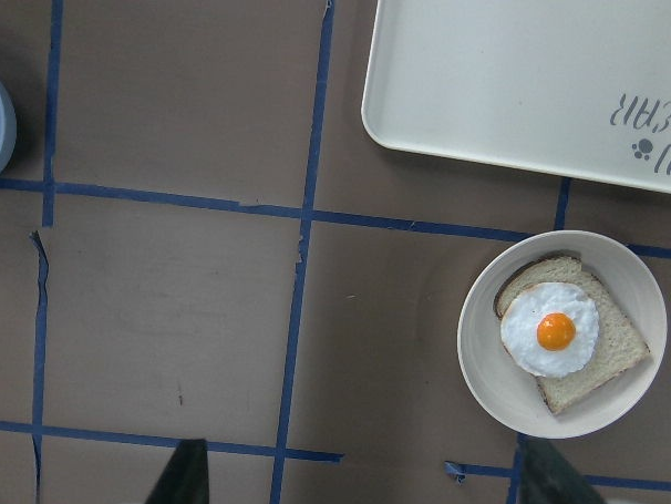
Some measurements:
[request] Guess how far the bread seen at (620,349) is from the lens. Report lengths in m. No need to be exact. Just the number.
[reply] 0.49
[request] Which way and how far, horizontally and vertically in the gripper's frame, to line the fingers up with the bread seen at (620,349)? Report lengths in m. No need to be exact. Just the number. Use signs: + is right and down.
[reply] +0.27, +0.05
